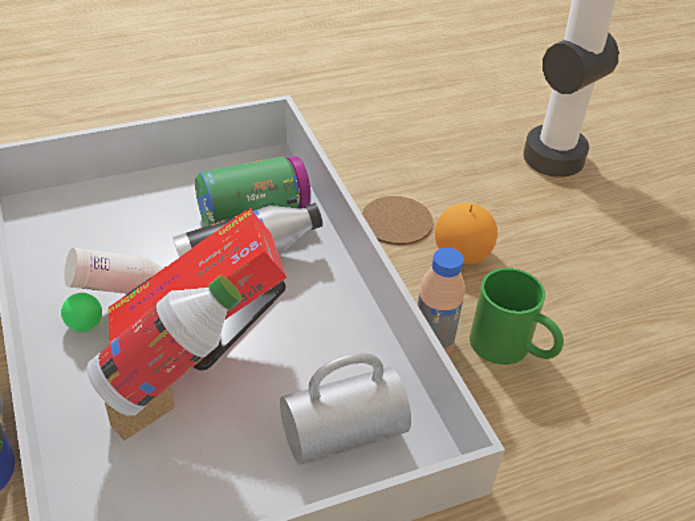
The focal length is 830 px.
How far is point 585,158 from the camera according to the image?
115.5 cm

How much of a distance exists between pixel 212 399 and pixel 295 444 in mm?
116

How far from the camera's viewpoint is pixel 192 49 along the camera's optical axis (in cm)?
135.6

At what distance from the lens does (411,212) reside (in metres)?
1.08

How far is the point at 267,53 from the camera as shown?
4.457 ft

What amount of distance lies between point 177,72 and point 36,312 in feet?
1.71

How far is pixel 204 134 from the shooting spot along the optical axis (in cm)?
111.9

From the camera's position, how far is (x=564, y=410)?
868mm

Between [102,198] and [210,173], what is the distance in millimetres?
167

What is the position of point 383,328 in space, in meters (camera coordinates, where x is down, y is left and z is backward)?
(0.076, -0.041, -0.935)

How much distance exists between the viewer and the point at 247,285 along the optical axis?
2.643 ft

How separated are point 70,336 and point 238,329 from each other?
18.1 cm

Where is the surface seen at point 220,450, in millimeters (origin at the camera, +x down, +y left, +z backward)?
(185, 124, -809)

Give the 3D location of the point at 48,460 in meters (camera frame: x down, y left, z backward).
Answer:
(0.191, 0.286, -0.791)

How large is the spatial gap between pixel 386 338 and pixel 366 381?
5.24 inches

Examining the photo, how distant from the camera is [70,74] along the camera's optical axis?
1285mm

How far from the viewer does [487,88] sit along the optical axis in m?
1.31
